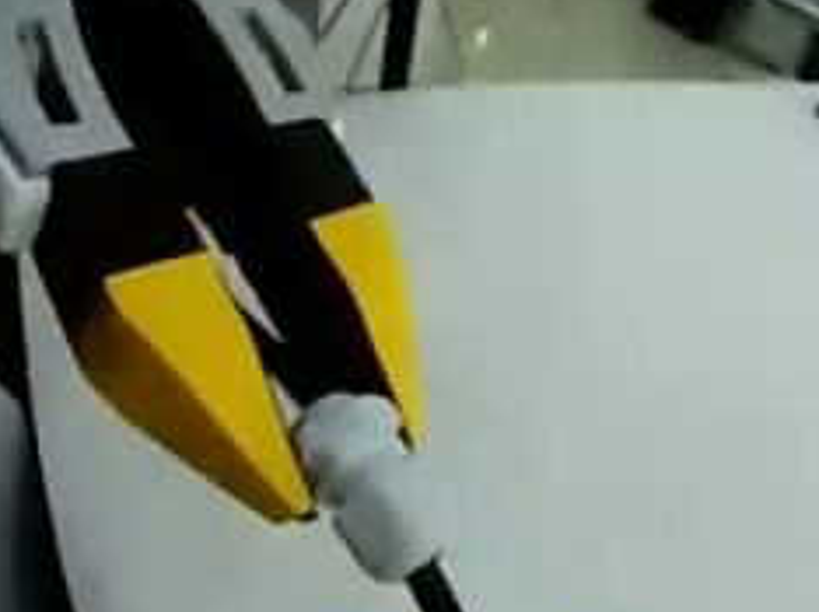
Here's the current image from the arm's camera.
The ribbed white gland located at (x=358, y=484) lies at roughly 11.6 centimeters from the camera.
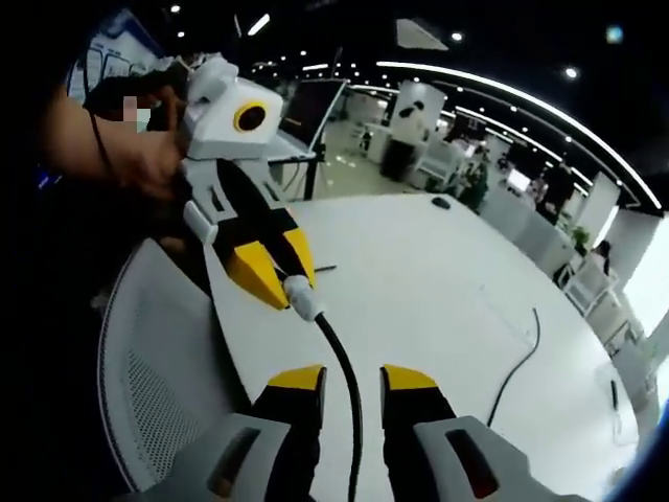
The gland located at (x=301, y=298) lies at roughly 13.8 centimeters from the camera.
